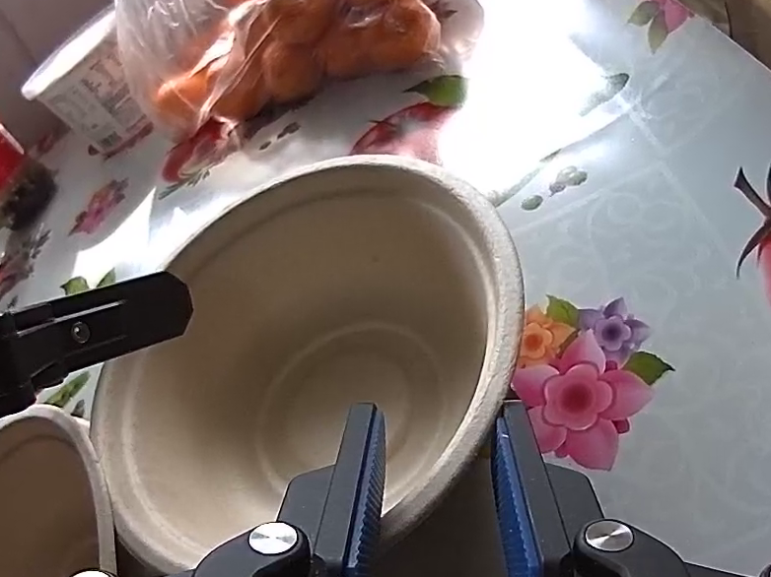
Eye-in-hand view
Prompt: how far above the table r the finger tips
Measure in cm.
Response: 4.0

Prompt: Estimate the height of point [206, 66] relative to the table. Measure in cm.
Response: 3.9

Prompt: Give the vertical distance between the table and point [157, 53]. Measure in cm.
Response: 5.9

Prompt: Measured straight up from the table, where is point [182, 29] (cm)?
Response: 6.4

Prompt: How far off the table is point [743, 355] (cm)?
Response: 0.0

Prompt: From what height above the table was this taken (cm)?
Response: 15.3

